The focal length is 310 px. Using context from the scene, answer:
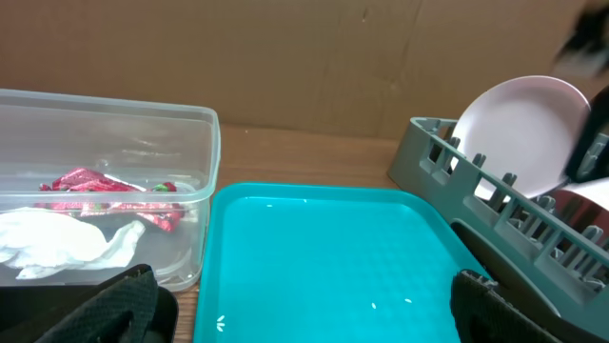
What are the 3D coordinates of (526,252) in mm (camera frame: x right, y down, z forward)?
(231, 84, 321)

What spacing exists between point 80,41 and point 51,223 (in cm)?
39.2

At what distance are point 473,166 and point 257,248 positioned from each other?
27.8cm

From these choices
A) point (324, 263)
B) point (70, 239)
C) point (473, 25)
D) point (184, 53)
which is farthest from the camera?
point (473, 25)

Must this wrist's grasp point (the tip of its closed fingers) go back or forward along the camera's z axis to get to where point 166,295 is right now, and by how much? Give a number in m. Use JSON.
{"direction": "forward", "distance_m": 0.123}

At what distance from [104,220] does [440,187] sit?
1.290 feet

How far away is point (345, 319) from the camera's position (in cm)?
27.4

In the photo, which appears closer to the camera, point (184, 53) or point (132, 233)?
point (132, 233)

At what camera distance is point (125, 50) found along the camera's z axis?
1.663 ft

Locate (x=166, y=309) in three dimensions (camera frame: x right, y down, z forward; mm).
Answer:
(-101, 99, 222)

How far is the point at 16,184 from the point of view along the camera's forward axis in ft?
1.122

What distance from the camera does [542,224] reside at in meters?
0.317

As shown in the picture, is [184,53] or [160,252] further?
[184,53]

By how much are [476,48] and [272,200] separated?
0.510 m

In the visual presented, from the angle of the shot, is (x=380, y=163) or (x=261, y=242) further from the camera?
(x=380, y=163)

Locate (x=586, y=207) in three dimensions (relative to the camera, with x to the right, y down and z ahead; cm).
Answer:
(31.8, 3.9, 34.6)

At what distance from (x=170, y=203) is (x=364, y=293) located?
0.199m

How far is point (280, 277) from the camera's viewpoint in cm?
30.0

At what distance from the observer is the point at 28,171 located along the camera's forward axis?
355mm

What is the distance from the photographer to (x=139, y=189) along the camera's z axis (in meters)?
0.322

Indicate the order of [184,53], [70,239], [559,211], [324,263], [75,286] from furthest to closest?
[184,53] > [559,211] > [324,263] > [70,239] > [75,286]

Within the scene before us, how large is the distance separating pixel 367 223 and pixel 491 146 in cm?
22.6

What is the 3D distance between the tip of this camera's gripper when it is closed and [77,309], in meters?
0.057

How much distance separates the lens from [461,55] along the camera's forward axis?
23.82 inches

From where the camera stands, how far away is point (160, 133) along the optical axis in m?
0.363

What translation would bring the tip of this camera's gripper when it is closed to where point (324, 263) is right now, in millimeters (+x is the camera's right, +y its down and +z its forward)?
(20, 62, 231)

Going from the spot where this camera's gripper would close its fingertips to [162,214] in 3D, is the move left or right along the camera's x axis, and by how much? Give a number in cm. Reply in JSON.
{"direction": "left", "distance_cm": 11.0}
